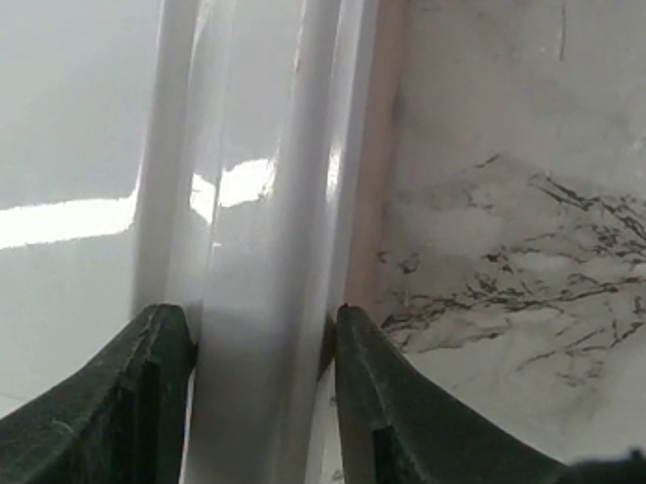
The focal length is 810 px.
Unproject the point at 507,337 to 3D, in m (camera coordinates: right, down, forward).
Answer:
(0.062, 0.032, 0.277)

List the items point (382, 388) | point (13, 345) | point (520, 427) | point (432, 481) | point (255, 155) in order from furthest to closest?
point (520, 427)
point (13, 345)
point (255, 155)
point (382, 388)
point (432, 481)

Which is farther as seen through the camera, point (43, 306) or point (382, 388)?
point (43, 306)

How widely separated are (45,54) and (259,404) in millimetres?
78

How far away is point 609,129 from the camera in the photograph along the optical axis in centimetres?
26.4

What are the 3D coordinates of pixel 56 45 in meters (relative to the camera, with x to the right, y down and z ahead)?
(-0.051, -0.038, 0.152)

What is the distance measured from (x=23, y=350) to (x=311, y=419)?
0.059 m

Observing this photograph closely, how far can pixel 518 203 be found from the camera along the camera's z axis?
0.901 ft

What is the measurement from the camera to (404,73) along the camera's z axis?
287 mm

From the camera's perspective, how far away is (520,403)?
0.276 m

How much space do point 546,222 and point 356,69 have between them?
5.92 inches

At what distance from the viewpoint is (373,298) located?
0.293 meters

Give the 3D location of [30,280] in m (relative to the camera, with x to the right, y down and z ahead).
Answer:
(-0.057, 0.007, 0.156)

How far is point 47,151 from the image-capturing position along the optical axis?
6.04 inches

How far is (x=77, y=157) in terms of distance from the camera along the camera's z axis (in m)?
0.151

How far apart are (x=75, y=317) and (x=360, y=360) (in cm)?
6.7

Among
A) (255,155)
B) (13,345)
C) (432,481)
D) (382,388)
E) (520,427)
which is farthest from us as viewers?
(520,427)

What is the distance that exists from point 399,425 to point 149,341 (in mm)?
46

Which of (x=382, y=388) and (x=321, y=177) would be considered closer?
(x=382, y=388)

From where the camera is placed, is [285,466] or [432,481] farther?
[285,466]

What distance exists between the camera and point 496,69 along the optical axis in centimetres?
27.6

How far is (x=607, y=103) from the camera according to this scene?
0.866 feet

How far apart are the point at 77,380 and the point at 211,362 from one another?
0.041 m
